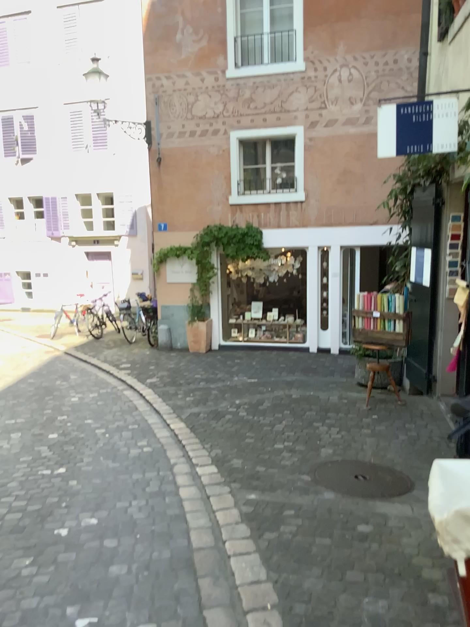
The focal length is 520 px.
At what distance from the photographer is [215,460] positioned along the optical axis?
4.14 metres

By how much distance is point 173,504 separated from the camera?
333 centimetres

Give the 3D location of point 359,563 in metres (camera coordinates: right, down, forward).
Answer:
(0.60, 1.22, 2.51)

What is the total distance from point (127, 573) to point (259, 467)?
1561mm

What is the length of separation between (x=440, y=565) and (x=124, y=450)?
2.76m

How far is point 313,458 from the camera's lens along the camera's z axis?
4.18m

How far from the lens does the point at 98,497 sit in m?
3.49

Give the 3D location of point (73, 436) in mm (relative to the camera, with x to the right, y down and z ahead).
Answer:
(-1530, 1170, 4895)

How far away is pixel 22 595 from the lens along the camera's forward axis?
2393mm

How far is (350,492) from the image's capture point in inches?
135

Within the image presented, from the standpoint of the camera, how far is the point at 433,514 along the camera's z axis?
1.38 m

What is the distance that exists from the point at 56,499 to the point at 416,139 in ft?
12.4

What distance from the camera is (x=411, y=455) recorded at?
4.49 m

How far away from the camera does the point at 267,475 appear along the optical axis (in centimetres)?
376

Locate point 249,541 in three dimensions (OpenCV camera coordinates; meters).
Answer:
(0.07, 1.22, 2.76)
